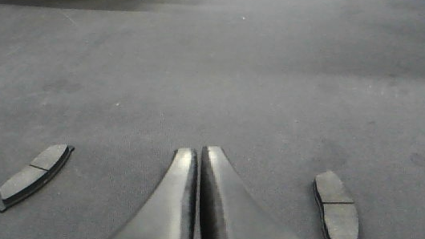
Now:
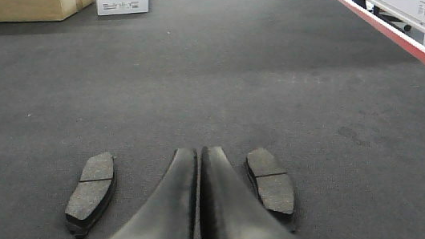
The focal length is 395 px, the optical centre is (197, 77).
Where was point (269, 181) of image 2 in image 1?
[335, 209]
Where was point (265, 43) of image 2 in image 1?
[342, 40]
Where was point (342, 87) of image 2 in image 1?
[420, 103]
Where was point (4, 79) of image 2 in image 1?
[94, 62]
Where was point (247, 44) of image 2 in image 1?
[324, 39]
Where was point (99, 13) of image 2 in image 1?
out of view
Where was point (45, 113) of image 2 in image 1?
[131, 103]
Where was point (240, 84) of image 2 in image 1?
[313, 89]
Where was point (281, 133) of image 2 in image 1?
[352, 153]
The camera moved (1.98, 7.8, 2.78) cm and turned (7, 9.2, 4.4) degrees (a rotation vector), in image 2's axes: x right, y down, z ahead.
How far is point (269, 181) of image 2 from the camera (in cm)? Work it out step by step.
In image 1: (335, 209)
Lens distortion: small
Corrected for the turn = (335, 209) rotated by (-7, -9.2, -4.4) degrees = (283, 249)
Parallax in y = 249 - 181 = 68 px
Pixels from centre = 249 - 77 = 172 px
Depth = (focal length * move down - pixels from centre * move ahead) / parallax = (395 * 7.8 - 172 * 2.78) / 68 = (3081 - 478.16) / 68 = 2602.84 / 68 = 38.3 cm
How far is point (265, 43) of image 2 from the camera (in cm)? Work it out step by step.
In image 1: (342, 40)
Lens distortion: small
Corrected for the turn = (342, 40) rotated by (-7, -9.2, -4.4) degrees = (272, 81)
Parallax in y = 81 - 43 = 38 px
Pixels from centre = 81 - 77 = 4 px
Depth = (focal length * move down - pixels from centre * move ahead) / parallax = (395 * 7.8 - 4 * 2.78) / 38 = (3081 - 11.12) / 38 = 3069.88 / 38 = 80.8 cm
